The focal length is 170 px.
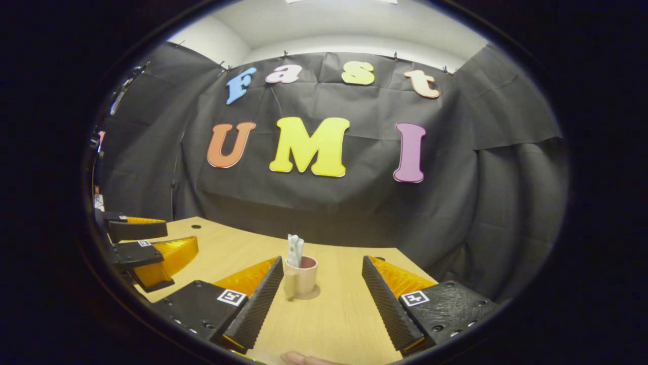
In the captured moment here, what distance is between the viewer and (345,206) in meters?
0.686

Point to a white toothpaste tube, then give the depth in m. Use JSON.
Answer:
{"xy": [294, 250], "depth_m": 0.306}

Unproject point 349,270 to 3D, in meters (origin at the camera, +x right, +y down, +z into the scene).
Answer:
(0.081, 0.325, 0.480)

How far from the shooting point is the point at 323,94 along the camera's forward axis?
0.756 m

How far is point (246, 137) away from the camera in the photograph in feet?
2.529

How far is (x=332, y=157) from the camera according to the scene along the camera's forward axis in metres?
0.704

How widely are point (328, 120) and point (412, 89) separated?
56.0cm

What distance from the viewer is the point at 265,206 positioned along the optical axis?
71.8cm

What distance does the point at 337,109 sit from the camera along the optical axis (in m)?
0.732

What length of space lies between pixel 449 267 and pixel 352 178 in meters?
0.802

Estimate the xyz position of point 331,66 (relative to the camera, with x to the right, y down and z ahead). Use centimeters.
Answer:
(3.9, -88.6, 77.2)

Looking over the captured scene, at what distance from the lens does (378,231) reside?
27.10 inches

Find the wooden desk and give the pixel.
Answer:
(334,319)

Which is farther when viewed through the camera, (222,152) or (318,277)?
(222,152)

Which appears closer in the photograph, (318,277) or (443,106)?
(318,277)

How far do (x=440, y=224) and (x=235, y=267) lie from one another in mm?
856

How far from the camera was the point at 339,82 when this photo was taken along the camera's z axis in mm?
755

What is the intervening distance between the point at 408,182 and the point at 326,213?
1.286 ft

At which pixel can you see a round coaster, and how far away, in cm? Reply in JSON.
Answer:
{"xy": [313, 293], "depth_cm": 33.5}

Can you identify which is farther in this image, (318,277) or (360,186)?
(360,186)
